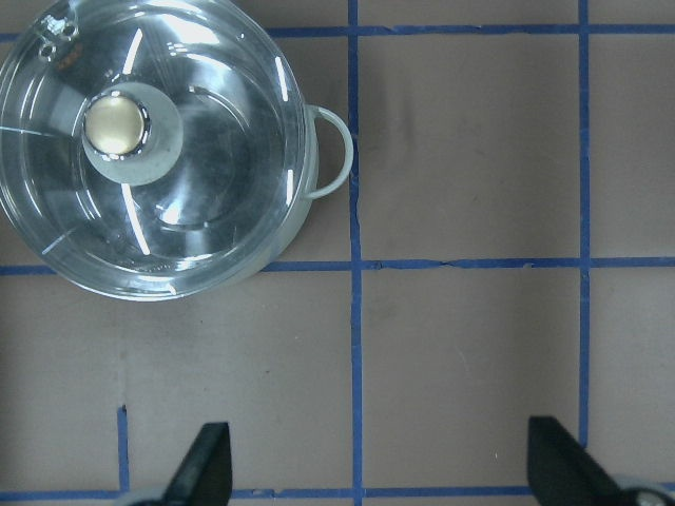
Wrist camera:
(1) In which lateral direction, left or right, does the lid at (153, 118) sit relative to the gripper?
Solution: left
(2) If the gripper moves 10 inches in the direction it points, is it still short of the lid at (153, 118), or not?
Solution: no
